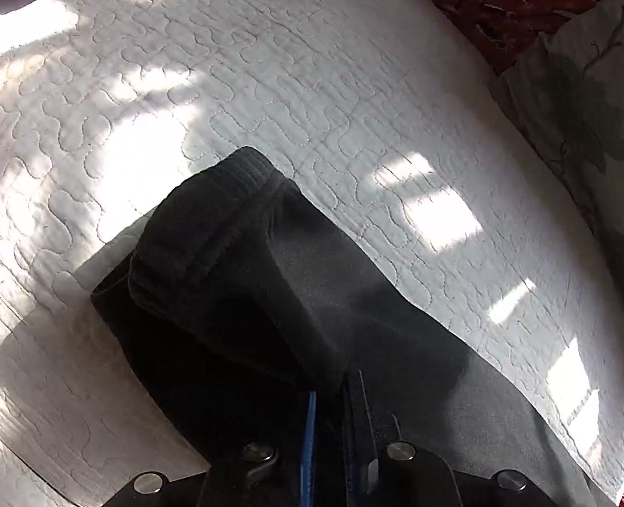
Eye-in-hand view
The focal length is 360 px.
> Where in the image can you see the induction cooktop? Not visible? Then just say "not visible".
not visible
> If I'm looking through this camera, how far away is pixel (550, 88) (cm)?
33
> Need the farther of the white quilted bed near (228, 80) and pixel (613, 361) from the camera. Not visible? Then just say "not visible".
pixel (613, 361)
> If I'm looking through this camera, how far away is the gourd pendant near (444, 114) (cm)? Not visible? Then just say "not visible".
not visible
